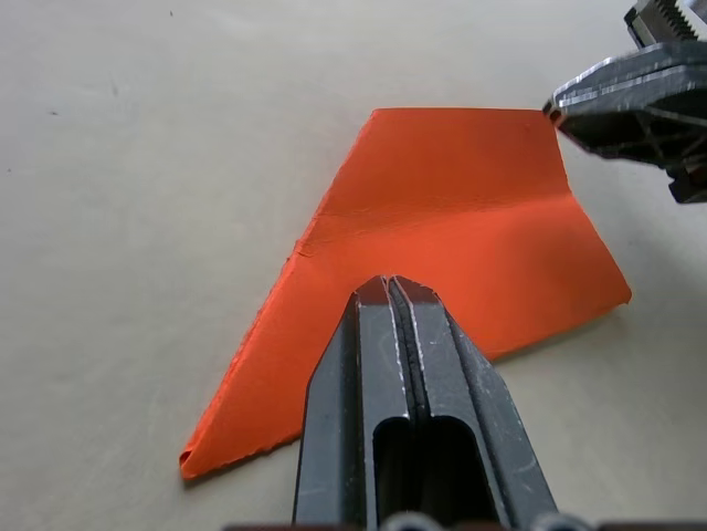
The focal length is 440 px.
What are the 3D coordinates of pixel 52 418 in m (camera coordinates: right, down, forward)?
(-0.057, 0.029, 0.081)

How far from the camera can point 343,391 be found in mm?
64

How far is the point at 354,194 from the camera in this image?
11.9cm

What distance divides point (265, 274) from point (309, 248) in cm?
1.3

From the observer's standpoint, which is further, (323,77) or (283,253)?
(323,77)

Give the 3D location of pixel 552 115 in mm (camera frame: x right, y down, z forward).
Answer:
(57, -42, 123)

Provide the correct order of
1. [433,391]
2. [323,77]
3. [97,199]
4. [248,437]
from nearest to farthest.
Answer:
[433,391] < [248,437] < [97,199] < [323,77]

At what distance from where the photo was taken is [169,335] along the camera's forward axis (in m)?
0.10

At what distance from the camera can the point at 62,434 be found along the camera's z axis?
80mm

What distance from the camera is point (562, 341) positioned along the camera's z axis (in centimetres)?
13.2

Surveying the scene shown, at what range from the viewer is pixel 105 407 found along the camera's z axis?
0.09 m

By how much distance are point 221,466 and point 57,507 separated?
0.03m

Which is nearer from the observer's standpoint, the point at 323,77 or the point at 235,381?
the point at 235,381

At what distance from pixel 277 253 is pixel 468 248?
5.8 cm

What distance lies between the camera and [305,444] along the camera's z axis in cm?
5.8

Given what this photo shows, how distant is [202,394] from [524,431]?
63 millimetres

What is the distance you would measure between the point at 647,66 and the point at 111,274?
15.2 centimetres

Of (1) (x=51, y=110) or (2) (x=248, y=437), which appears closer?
(2) (x=248, y=437)

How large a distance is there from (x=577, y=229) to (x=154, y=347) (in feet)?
0.46

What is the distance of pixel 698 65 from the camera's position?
0.392 ft

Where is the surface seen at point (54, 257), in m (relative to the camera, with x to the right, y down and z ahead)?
(-0.066, -0.002, 0.095)

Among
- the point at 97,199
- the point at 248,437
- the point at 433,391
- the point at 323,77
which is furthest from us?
the point at 323,77

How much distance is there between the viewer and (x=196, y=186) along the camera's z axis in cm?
11.7
